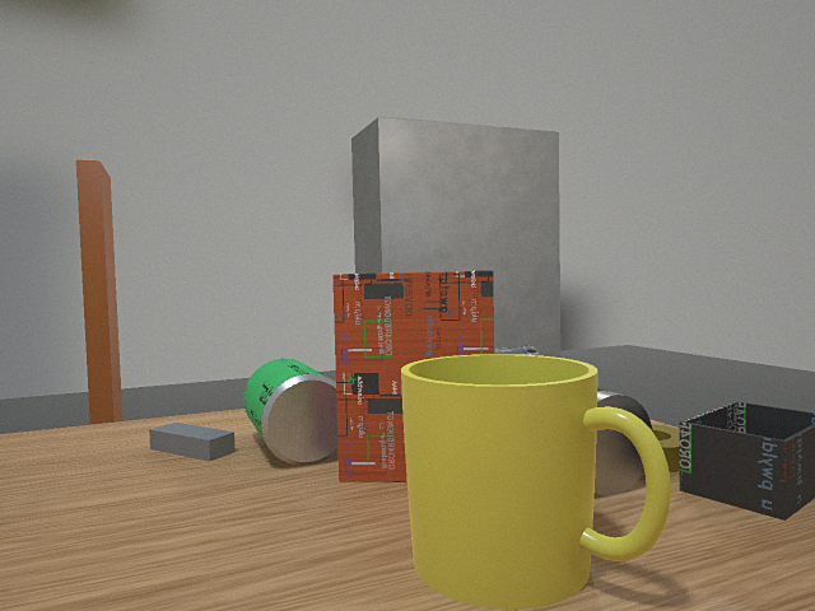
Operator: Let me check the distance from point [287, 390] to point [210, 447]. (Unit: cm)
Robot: 9.2
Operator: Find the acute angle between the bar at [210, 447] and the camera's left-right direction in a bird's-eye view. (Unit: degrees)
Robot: 30
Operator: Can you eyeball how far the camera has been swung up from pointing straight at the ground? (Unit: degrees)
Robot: 87
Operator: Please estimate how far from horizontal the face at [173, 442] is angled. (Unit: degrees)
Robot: 90
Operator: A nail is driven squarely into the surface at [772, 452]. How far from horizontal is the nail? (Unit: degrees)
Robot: 0
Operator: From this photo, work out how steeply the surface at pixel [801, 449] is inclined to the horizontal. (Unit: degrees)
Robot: 90
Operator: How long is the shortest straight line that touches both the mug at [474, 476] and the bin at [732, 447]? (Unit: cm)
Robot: 11.4
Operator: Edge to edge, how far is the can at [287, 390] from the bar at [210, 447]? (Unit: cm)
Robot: 1.7
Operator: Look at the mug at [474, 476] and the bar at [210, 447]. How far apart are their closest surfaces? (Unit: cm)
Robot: 22.8
